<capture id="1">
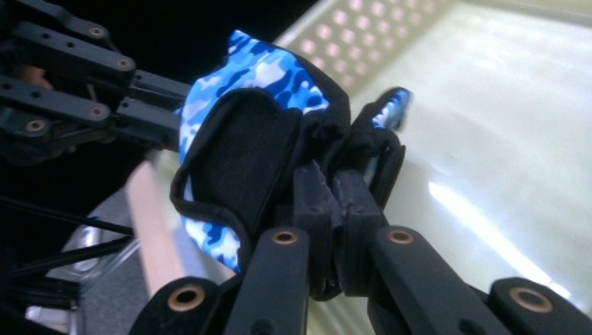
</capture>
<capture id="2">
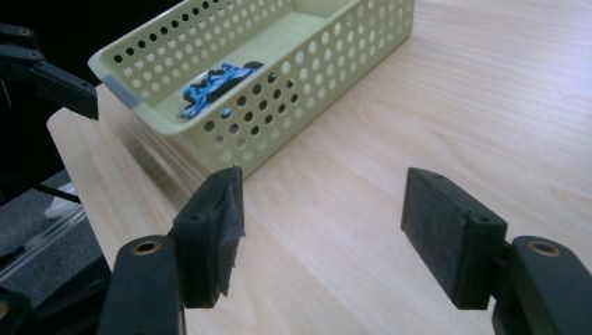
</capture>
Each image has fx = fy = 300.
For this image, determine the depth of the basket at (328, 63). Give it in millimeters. 263
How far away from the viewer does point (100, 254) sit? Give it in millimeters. 1059
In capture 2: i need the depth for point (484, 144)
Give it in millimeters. 229
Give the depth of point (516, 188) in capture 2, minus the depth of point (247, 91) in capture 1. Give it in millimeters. 96
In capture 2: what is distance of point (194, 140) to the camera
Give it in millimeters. 209
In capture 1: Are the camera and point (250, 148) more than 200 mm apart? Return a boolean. False
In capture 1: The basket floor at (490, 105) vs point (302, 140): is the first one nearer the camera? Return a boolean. False
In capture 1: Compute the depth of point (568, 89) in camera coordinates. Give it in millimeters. 183
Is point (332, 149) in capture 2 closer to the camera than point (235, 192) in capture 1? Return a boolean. False
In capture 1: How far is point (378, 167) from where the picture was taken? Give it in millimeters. 101
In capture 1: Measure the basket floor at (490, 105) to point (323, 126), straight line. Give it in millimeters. 164
